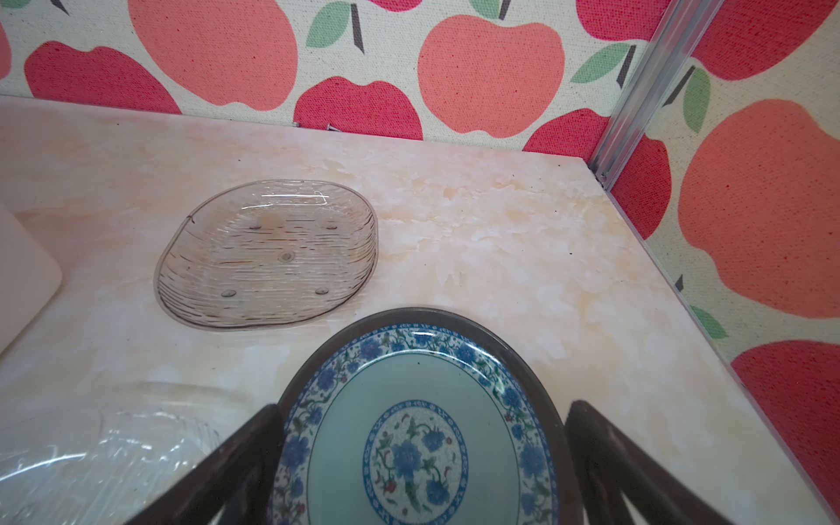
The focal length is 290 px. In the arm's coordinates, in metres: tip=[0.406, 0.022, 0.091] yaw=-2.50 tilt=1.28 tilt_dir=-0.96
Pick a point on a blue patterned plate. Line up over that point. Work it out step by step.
Blue patterned plate: at (418, 442)
Spot straight below the gripper: (406, 479)
Offset right in the picture: about 0.006 m
Offset up in the picture: about 0.016 m
Picture right, in the arm's axes = (cos(yaw), sin(yaw)) = (cos(-2.50), sin(-2.50)) = (-0.801, -0.598)
Picture up, in the arm's axes = (-sin(yaw), cos(yaw)) = (0.598, -0.801)
Move = offset right * picture right + offset up * picture up = 0.006 * (-0.801, -0.598) + 0.016 * (0.598, -0.801) = (0.005, -0.016) m
New position = tip + move = (0.406, 0.022) + (0.005, -0.016) = (0.411, 0.006) m
Distance to move = sqrt(0.005^2 + (-0.016)^2) = 0.017 m
Lined up before moving (within 0.02 m)? 0.017 < 0.02, so yes
